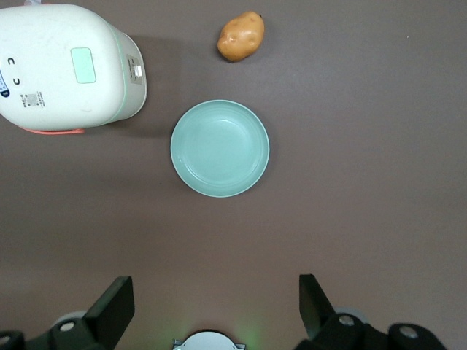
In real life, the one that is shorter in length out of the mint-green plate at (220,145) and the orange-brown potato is the orange-brown potato.
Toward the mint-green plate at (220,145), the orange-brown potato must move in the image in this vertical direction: down.
